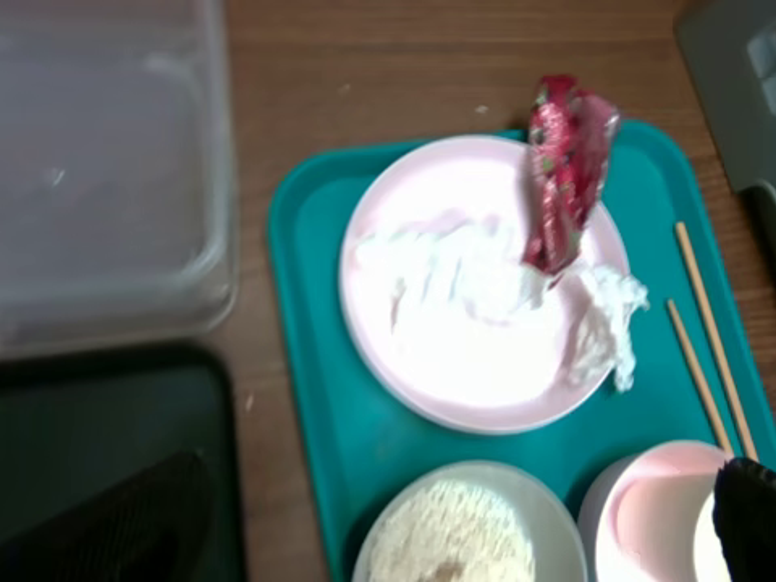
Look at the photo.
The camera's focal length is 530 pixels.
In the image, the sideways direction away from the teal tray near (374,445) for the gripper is right.
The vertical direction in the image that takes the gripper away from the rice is up.
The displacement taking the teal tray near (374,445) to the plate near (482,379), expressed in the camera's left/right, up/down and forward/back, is 2.5 inches to the right, 1.4 inches up and 0.8 inches forward.
